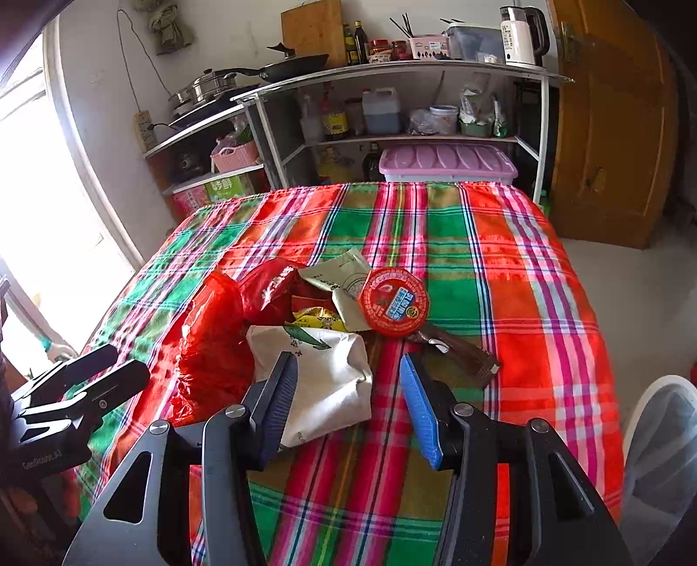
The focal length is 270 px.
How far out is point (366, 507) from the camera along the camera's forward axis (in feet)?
0.370

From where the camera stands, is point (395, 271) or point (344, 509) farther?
point (395, 271)

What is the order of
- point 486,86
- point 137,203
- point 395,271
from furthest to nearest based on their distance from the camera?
point 137,203
point 486,86
point 395,271

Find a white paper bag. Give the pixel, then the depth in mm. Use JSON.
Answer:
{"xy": [323, 383], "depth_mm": 147}

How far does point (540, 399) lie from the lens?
0.128 meters

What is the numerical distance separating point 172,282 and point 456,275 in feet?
1.108

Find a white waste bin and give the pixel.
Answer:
(662, 440)

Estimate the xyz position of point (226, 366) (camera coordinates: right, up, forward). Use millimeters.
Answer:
(-76, -47, 155)

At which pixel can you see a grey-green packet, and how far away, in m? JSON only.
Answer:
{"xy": [344, 277], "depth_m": 0.222}

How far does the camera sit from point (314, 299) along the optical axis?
212 mm

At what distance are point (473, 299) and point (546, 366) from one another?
80mm

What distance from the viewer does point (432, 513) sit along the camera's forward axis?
10.2 centimetres

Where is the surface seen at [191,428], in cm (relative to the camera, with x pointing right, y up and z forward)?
(-5.1, -4.4, 6.9)

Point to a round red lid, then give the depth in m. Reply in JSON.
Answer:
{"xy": [394, 303], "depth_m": 0.172}

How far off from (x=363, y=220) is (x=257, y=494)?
11.24 inches

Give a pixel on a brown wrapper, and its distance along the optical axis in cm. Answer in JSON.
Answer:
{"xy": [458, 353], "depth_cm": 15.6}

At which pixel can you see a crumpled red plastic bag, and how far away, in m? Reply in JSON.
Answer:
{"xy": [209, 331], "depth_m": 0.155}

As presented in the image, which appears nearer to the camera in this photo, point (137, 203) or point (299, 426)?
point (299, 426)

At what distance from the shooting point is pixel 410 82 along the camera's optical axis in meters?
0.915

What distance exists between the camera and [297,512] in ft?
0.375

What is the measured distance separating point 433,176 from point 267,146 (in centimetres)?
62.8

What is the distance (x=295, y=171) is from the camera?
3.653 ft

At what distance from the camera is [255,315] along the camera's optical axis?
197 millimetres
